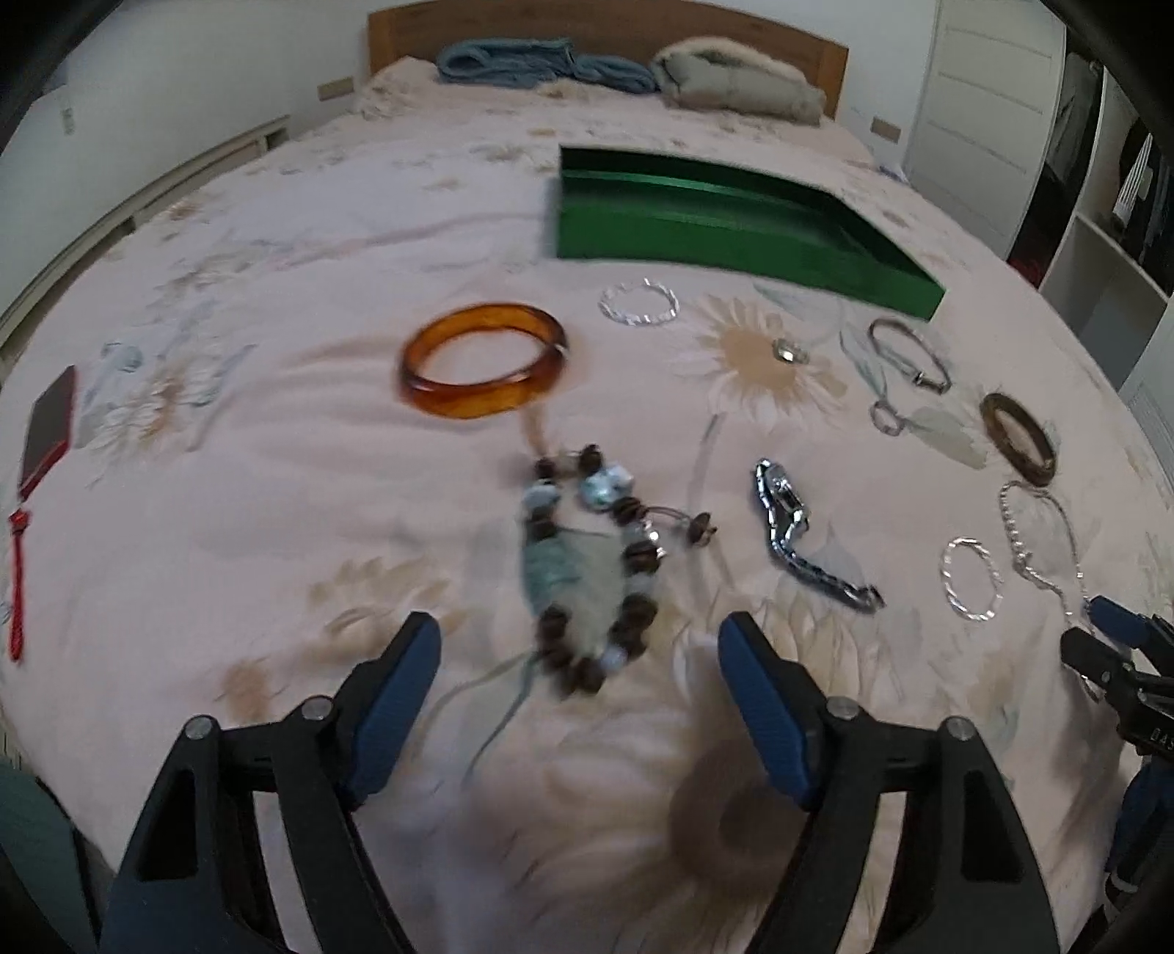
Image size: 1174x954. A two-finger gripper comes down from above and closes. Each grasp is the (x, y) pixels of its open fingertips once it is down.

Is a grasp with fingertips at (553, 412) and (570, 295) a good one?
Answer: No

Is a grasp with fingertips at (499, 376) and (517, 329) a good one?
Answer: No

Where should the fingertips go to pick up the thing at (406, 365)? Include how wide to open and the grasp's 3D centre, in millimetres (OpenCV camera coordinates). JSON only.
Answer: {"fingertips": [[469, 420], [503, 299]], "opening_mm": 88, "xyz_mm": [-42, -65, 193]}

